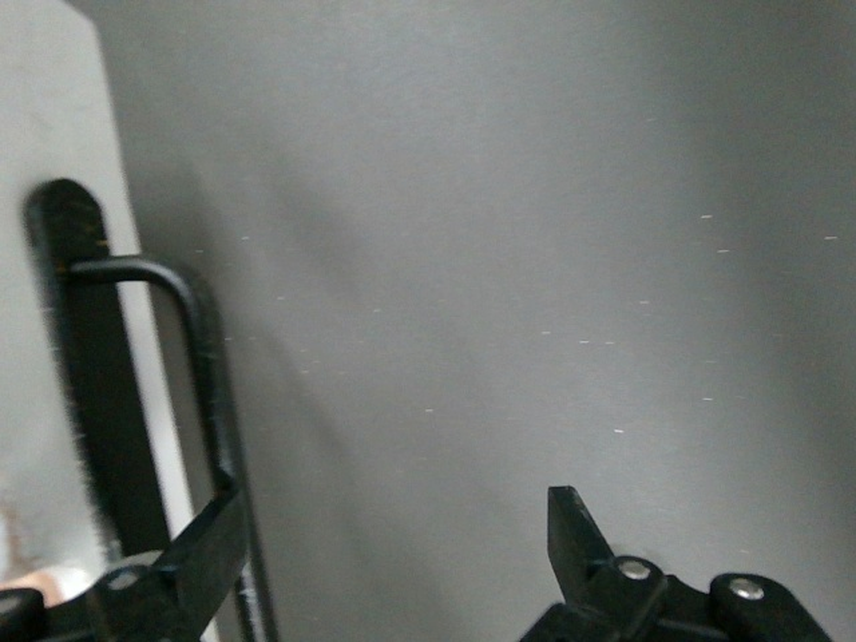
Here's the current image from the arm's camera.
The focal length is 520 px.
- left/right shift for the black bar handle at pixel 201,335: left by 5.4 centimetres
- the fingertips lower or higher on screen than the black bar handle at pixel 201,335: lower
